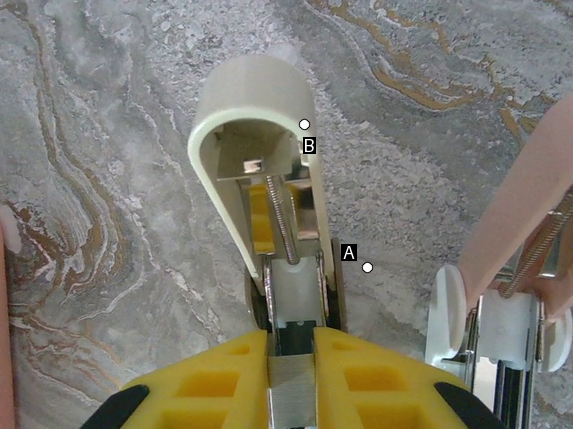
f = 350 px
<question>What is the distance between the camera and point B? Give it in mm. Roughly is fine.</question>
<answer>60</answer>
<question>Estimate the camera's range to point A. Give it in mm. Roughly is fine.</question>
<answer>116</answer>
